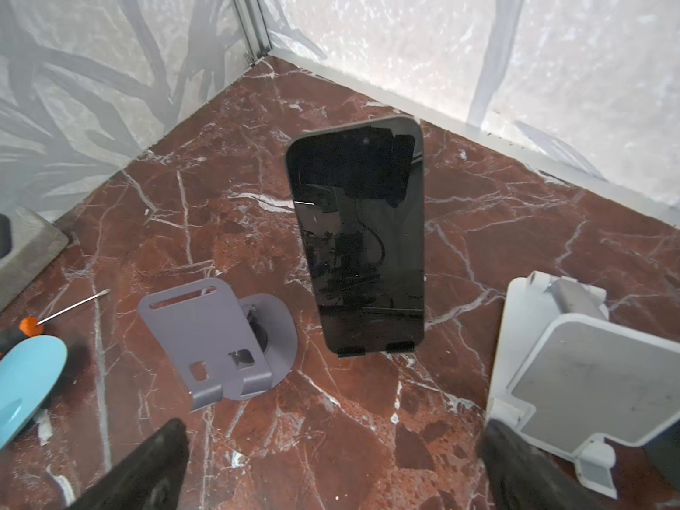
> Compared with the white stand @ (594, 386), is the black phone further right or left in the photo?
Left
> Hey, if I want the gripper to keep clear of the black phone, should it head down or up in the picture?
Down
